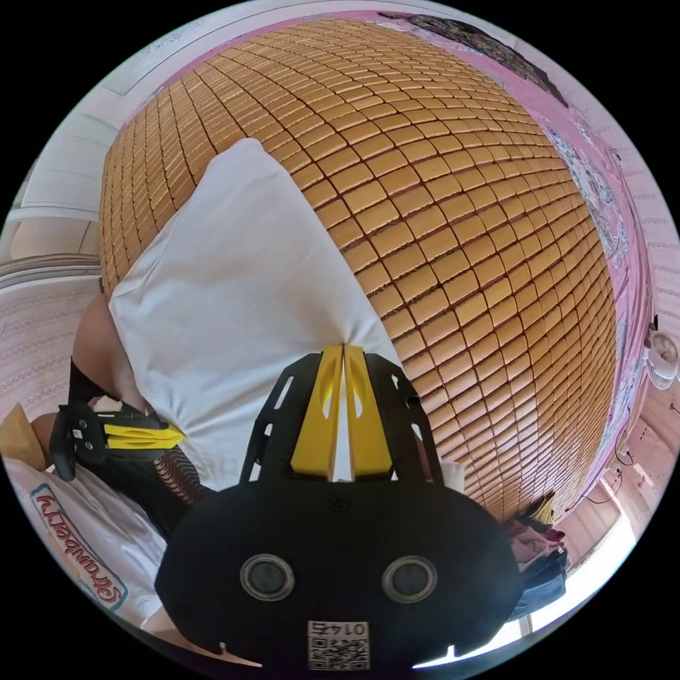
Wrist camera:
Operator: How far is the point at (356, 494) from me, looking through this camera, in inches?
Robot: Roughly 1.8 in
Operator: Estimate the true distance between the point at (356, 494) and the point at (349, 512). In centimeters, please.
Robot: Roughly 0.6 cm
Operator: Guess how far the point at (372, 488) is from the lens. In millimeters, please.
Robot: Roughly 47 mm
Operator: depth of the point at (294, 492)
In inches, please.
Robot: Roughly 1.8 in
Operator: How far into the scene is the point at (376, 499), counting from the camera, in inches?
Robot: Roughly 1.8 in
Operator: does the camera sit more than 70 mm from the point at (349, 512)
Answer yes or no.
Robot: No
